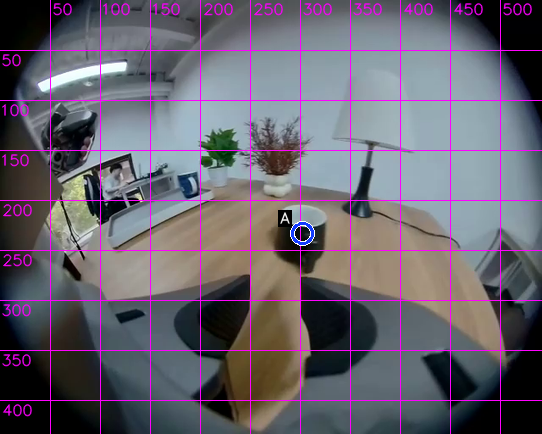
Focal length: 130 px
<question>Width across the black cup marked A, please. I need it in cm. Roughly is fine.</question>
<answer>7 cm wide.</answer>
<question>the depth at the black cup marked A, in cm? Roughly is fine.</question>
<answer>It's 17 cm away.</answer>
